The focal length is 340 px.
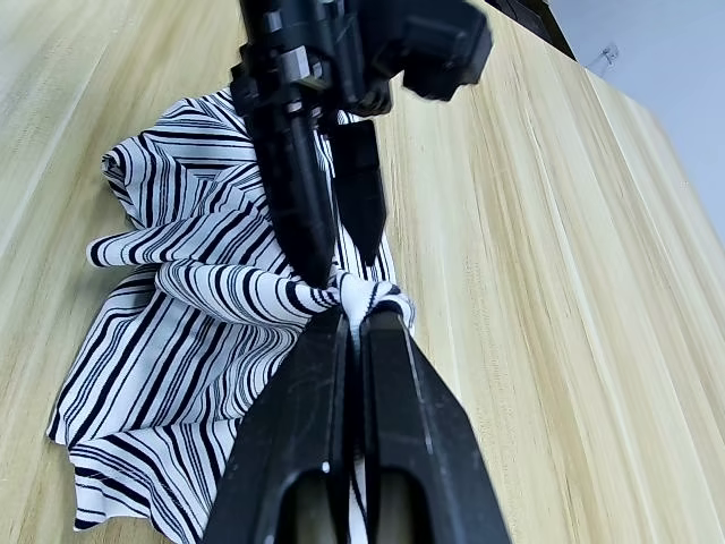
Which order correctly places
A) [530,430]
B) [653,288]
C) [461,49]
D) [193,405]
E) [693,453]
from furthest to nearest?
[653,288] > [693,453] > [530,430] > [193,405] > [461,49]

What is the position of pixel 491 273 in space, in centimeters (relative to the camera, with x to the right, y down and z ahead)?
(13.6, -1.9, 35.9)

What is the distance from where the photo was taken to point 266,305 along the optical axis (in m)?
0.136

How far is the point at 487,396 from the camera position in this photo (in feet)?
0.965

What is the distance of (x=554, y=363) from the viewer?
1.137ft

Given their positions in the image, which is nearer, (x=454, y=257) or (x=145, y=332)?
(x=145, y=332)

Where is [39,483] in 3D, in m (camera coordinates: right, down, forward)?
(-0.152, 0.090, 0.159)

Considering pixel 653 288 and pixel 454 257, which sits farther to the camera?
pixel 653 288

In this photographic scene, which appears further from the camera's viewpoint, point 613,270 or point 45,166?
point 613,270

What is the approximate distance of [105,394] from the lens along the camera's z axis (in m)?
0.175

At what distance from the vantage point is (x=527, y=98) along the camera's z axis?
568 mm

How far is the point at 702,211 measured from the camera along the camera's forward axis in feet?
2.441

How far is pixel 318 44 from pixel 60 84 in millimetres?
238

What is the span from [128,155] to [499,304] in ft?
1.082

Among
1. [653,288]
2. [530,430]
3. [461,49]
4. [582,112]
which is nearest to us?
[461,49]

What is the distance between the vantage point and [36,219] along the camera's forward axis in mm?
203

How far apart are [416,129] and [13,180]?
360mm

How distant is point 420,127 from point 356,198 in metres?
0.270

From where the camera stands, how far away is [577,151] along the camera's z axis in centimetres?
57.1

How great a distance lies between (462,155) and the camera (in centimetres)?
42.4

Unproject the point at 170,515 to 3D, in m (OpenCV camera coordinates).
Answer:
(-0.094, 0.111, 0.170)

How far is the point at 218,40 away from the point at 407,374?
39.1 centimetres

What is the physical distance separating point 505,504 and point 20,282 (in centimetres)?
34.7
